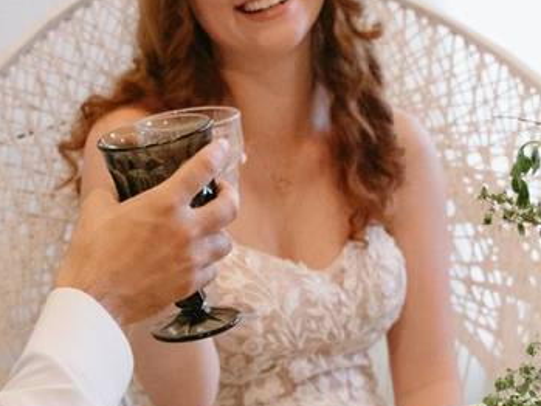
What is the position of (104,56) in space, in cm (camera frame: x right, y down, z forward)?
(-26, -23, 253)

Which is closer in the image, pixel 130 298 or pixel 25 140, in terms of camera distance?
pixel 130 298

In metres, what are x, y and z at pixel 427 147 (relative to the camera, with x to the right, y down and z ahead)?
(0.24, -0.08, 2.52)

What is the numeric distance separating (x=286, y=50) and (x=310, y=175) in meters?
0.22

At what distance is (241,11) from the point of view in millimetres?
2396

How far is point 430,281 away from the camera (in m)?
2.48

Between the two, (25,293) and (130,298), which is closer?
(130,298)

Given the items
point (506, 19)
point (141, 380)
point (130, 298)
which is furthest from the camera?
point (506, 19)

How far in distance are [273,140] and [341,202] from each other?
15 cm

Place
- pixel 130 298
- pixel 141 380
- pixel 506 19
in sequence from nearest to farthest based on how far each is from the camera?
pixel 130 298, pixel 141 380, pixel 506 19

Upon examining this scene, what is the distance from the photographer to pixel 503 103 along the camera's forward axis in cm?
253

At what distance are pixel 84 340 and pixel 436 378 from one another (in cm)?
110

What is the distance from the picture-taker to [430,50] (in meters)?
2.57

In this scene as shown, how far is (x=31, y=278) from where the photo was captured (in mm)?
2359

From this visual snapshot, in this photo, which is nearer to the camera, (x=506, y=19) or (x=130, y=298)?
(x=130, y=298)

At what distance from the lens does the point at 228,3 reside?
2.39 m

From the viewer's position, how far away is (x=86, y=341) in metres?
1.43

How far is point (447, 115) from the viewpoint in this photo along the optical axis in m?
2.58

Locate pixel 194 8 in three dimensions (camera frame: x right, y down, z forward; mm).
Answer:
(-114, -292, 2438)

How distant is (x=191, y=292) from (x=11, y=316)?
0.83m

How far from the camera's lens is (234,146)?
1.62 metres

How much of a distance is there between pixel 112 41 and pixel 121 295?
110cm

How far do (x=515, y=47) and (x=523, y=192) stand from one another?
2186mm
